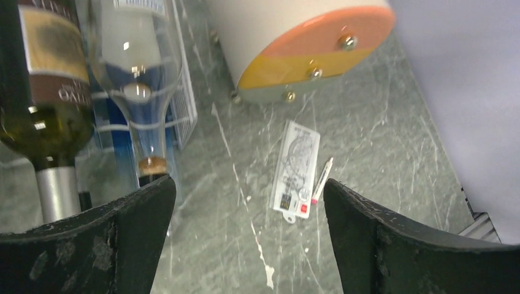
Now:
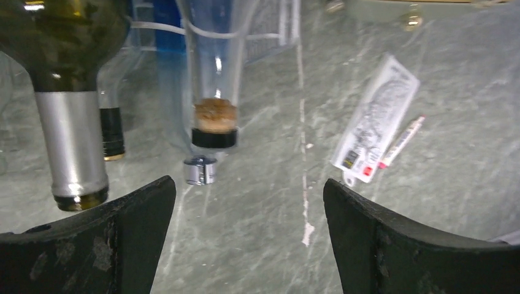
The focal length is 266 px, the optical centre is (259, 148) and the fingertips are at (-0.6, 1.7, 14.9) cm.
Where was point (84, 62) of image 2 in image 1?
[67, 148]
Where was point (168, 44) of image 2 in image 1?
[122, 143]
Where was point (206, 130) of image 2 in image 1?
[146, 175]
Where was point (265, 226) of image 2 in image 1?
[229, 276]
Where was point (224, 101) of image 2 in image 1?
[157, 156]
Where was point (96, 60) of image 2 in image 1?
[74, 149]
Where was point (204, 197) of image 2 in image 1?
[168, 260]
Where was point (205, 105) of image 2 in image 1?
[144, 160]
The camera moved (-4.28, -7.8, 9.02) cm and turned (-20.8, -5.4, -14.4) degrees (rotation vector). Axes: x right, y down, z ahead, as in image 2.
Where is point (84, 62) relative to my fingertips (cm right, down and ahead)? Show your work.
Match in image 1: (67, 148)
Lens distortion: small
Corrected for the turn = (67, 148) rotated by (20.8, 5.4, 14.4) degrees = (104, 3)
Disparity in y = 3 - 62 = -59 px
Pixels from centre = 3 - 148 = -145 px
Depth = (focal length * move down - pixels from centre * move ahead) / disparity = (266 * (-7.8) - (-145) * 9.02) / (-59) = (-2074.8 - (-1307.9)) / (-59) = -766.9 / (-59) = 13.0 cm
Right of the camera = (x - centre x) * depth / focal length = (84 - 259) * 13.0 / 266 = -8.6 cm
Down from the camera = (y - centre y) * depth / focal length = (62 - 148) * 13.0 / 266 = -4.2 cm
From the fingertips = (right, down, depth) - fingertips = (-8.6, -4.2, 13.0) - (-0.6, 1.7, 14.9) = (-8.0, -5.9, -1.9) cm
Would the fingertips close on that exact spot? no
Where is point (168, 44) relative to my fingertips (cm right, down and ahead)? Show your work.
Match in image 1: (122, 143)
Lens distortion: small
Corrected for the turn = (122, 143) rotated by (20.8, 5.4, 14.4) degrees = (159, 11)
Disparity in y = 11 - 44 = -33 px
Pixels from centre = 11 - 148 = -137 px
Depth = (focal length * move down - pixels from centre * move ahead) / disparity = (266 * (-7.8) - (-137) * 9.02) / (-33) = (-2074.8 - (-1235.74)) / (-33) = -839.06 / (-33) = 25.4 cm
Right of the camera ≈ -8.8 cm
Down from the camera ≈ -10.1 cm
From the fingertips = (right, down, depth) - fingertips = (-8.8, -10.1, 25.4) - (-0.6, 1.7, 14.9) = (-8.2, -11.8, 10.5) cm
Would the fingertips close on that exact spot? no
